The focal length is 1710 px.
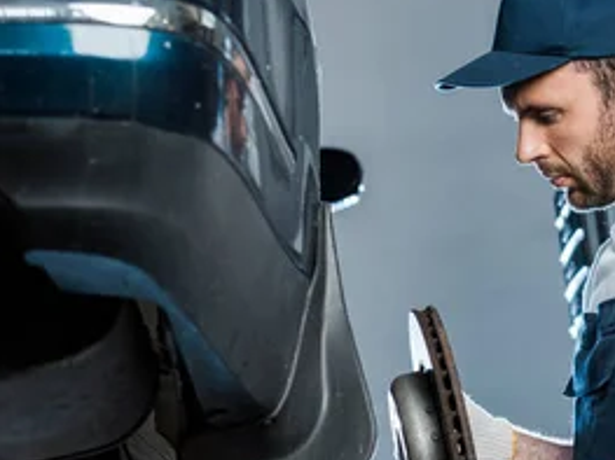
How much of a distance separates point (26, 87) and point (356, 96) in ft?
15.5

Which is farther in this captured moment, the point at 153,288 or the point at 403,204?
the point at 403,204

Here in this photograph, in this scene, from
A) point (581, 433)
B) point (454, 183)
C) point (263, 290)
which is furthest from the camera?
point (454, 183)

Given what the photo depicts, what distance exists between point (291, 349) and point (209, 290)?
0.81 feet

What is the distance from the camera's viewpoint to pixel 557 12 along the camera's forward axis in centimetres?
207

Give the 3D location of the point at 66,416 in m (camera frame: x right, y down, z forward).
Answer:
(-0.20, 0.15, 1.41)

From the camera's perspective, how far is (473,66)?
2100 millimetres

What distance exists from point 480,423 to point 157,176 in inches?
43.9

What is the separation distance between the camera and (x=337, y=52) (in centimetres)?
587

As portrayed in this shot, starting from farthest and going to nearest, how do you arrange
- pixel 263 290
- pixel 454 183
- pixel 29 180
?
pixel 454 183 → pixel 263 290 → pixel 29 180

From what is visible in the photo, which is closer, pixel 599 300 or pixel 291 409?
pixel 291 409

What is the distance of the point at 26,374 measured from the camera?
1.32 m

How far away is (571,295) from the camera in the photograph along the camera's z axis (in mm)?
3867

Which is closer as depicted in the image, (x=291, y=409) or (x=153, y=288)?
(x=153, y=288)

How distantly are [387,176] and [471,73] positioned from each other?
3685 mm

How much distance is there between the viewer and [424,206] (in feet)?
18.9

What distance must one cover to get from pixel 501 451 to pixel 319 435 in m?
0.61

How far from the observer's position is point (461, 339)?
5.61 metres

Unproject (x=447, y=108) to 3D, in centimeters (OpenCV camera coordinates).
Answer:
(48, -41, 578)

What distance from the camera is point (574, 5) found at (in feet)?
6.79

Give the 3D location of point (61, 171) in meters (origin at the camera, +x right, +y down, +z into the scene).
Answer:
(-0.16, -0.04, 1.15)

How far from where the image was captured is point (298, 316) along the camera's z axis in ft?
4.95

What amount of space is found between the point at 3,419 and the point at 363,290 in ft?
14.3
